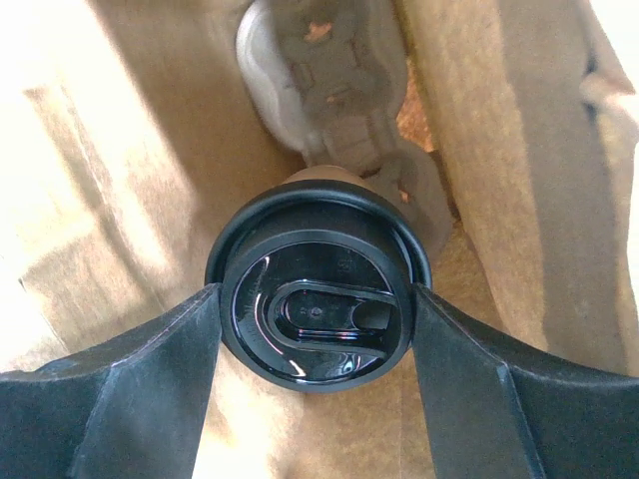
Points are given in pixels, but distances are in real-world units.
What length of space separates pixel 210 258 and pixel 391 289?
0.07 meters

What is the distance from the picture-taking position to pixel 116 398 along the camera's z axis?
6.8 cm

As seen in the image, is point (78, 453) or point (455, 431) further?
point (455, 431)

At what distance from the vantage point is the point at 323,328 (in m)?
0.14

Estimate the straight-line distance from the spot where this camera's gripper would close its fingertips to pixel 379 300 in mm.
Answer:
27

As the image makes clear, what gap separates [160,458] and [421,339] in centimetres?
8.0

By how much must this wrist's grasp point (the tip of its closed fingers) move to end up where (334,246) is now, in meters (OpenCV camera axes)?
(0.006, -0.018, -0.019)

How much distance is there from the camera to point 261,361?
146 millimetres

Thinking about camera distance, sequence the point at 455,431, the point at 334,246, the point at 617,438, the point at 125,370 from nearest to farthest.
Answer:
the point at 617,438 → the point at 125,370 → the point at 455,431 → the point at 334,246

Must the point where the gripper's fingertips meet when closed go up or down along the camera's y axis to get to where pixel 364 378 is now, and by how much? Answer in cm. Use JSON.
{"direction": "down", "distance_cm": 3.1}

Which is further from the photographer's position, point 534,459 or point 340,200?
point 340,200

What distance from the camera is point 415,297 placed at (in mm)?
132

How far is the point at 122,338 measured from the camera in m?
0.09

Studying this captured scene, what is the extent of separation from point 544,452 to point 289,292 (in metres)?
0.09

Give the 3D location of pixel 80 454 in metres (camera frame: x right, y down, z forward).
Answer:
(-0.038, 0.034, 0.062)

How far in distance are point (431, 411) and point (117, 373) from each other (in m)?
0.09

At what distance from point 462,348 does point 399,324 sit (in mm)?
46

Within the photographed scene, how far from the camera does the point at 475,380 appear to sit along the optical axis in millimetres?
82

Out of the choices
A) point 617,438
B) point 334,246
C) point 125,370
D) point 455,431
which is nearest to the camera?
point 617,438

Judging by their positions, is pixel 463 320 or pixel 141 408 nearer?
pixel 141 408

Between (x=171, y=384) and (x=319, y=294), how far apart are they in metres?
0.06

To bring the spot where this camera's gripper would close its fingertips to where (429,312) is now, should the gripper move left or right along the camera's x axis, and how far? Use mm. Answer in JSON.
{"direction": "right", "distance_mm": 34}

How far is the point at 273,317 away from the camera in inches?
5.39

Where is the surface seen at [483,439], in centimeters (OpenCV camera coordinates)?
(3.3, 3.9, 7.8)

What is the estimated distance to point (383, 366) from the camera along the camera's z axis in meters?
0.14

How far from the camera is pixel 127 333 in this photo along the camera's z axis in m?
0.10

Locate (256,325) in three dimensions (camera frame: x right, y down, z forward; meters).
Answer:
(-0.023, 0.029, 0.140)
